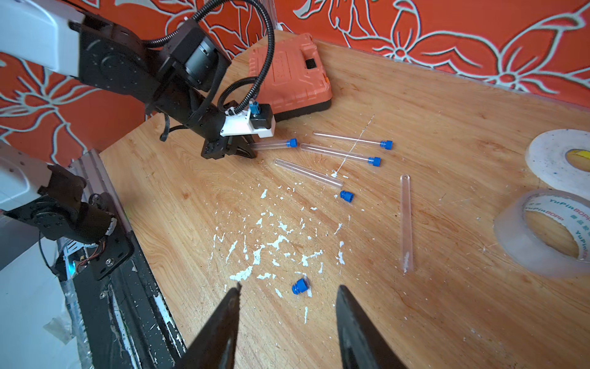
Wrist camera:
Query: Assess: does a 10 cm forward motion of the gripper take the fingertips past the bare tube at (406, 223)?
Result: No.
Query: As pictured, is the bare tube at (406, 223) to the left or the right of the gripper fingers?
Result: Right.
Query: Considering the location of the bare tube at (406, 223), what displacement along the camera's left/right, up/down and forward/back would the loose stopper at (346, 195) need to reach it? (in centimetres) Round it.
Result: Right by 8 cm, down by 4 cm and back by 3 cm.
